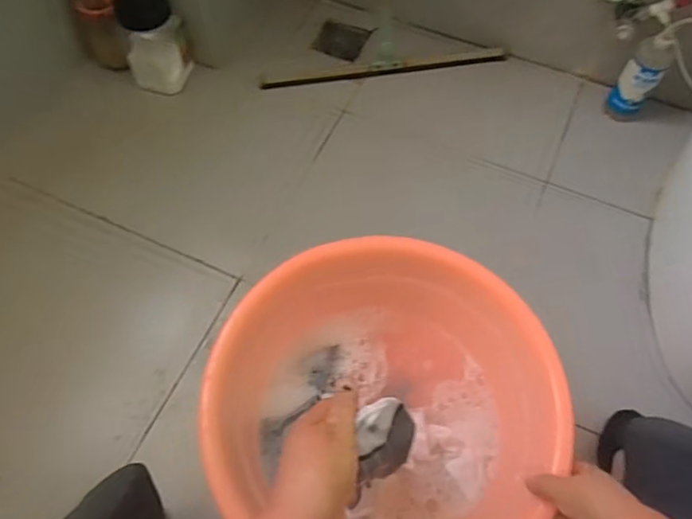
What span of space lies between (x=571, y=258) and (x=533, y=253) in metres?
0.061

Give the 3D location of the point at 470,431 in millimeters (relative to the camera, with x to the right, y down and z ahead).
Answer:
(146, 203, 653)

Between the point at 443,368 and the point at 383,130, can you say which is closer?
the point at 443,368

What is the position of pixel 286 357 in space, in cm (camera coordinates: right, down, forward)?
(-7.1, 11.7, 65.8)

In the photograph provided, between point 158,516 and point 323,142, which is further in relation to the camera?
point 323,142

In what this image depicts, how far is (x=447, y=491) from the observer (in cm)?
62.6

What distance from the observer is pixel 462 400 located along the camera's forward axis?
672 millimetres

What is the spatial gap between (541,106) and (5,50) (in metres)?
0.982

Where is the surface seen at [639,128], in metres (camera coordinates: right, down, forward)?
(0.565, -0.253, 1.069)

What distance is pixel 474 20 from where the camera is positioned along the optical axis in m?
1.112

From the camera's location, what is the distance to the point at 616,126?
1.090 meters

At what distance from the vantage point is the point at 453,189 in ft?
3.342

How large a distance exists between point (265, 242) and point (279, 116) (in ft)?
0.835

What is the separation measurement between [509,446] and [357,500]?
184 mm

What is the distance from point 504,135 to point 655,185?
284 millimetres

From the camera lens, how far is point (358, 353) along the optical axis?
698 millimetres

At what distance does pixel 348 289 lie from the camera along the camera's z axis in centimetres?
68.1

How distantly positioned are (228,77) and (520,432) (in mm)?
843

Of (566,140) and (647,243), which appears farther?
(566,140)

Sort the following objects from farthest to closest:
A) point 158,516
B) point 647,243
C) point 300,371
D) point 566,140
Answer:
1. point 566,140
2. point 647,243
3. point 300,371
4. point 158,516

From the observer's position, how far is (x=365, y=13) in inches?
46.54

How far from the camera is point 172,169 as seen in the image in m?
0.977

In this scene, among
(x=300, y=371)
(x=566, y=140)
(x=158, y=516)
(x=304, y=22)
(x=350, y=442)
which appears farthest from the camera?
(x=304, y=22)
